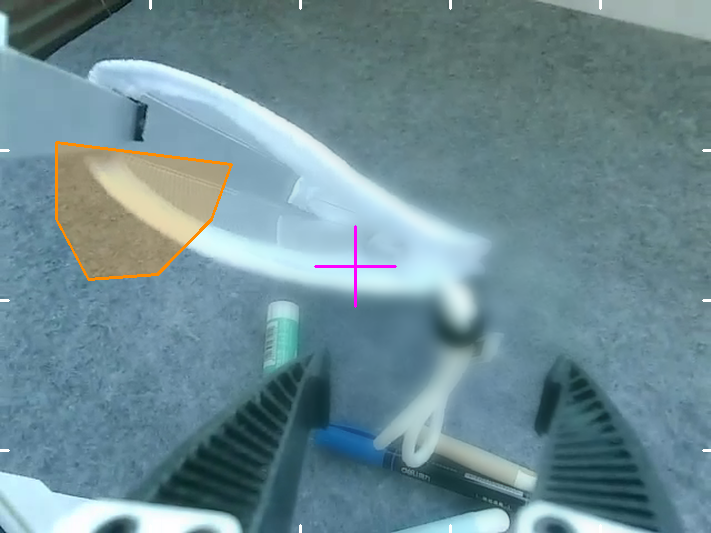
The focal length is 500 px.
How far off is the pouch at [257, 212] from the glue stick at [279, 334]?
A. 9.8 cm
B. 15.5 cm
B
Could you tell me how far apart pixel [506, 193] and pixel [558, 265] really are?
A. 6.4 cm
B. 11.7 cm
A
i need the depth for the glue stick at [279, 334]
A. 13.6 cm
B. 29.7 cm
B
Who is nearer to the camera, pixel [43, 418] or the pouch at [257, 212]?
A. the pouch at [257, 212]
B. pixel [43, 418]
A
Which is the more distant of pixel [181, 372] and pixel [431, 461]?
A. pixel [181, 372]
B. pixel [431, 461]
A
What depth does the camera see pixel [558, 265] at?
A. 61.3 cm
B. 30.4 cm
B
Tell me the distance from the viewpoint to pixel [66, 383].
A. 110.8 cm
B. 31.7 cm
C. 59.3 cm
B
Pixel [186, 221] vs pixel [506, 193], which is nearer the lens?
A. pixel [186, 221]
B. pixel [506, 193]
A
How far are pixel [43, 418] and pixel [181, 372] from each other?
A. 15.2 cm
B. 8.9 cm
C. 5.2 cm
B
